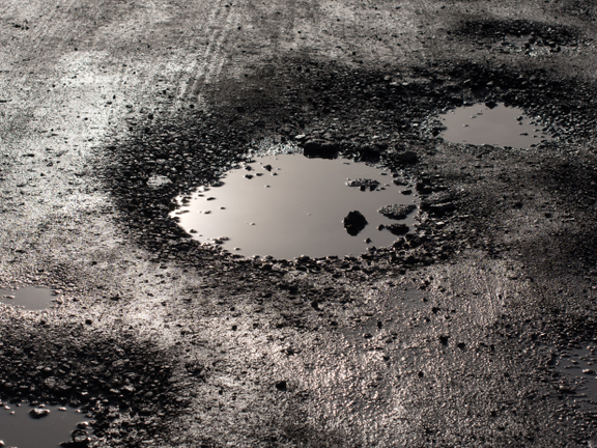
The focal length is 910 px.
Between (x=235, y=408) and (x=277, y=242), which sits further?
(x=277, y=242)

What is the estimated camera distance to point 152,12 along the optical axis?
7.31 metres

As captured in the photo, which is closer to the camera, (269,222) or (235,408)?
(235,408)

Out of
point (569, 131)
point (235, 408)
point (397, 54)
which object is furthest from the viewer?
point (397, 54)

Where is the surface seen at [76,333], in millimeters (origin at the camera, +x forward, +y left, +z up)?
(3943, 935, -460)

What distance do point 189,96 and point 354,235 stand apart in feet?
6.25

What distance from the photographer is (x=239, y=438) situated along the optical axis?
343 cm

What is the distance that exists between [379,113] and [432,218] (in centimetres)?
120

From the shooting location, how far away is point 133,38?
22.5ft

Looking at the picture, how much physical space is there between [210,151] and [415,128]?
1.24 m

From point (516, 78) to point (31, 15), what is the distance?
3.85 meters

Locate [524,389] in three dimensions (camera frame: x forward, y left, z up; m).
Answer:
(3.63, -0.91, -0.66)

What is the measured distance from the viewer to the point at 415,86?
6032mm

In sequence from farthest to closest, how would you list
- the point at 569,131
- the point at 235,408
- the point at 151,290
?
the point at 569,131
the point at 151,290
the point at 235,408

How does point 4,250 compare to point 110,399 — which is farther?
point 4,250

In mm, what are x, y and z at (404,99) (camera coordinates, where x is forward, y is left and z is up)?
(5874, -691, 813)

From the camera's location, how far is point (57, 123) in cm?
571

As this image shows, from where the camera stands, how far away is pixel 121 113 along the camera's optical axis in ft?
19.0

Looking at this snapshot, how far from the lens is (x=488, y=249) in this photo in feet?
14.7

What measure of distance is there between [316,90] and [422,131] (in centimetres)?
86

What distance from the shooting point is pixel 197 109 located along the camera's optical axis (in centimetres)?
579

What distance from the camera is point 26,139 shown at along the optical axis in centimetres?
556

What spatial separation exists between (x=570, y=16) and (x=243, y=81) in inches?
115
